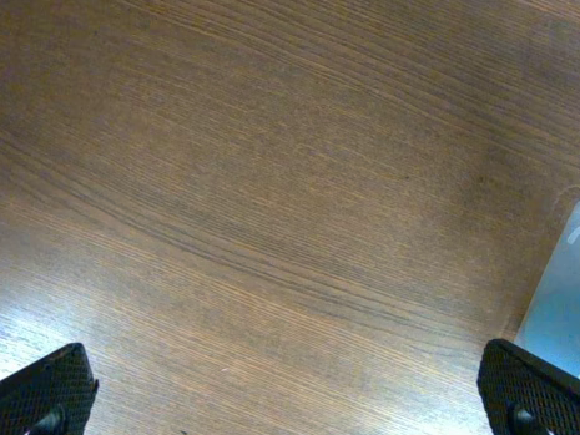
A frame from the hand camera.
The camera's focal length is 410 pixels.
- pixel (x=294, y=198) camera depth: 31.3 centimeters
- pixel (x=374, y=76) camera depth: 30.4 centimeters
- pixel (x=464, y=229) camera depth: 30.9 centimeters
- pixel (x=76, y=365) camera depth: 8.8 centimeters
